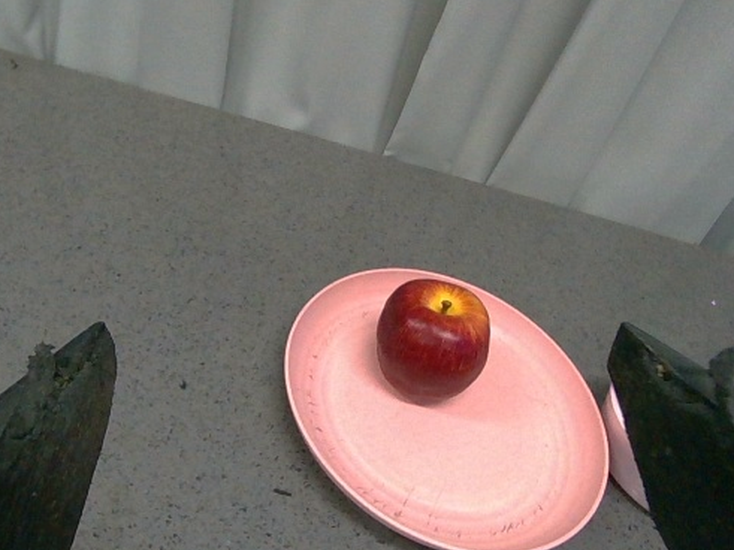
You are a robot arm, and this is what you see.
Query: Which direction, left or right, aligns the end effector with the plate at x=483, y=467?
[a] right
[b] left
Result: a
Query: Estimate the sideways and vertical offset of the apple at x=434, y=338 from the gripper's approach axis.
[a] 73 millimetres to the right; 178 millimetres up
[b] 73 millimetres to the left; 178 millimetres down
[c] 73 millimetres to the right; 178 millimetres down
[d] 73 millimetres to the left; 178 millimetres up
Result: c
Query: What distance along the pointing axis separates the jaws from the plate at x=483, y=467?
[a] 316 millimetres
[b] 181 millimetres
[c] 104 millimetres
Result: b
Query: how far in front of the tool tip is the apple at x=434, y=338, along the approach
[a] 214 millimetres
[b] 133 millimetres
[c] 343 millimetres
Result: a
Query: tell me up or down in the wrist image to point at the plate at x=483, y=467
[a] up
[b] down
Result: b
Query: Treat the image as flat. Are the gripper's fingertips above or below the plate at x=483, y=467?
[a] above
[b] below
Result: a
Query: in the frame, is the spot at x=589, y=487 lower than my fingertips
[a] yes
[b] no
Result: a
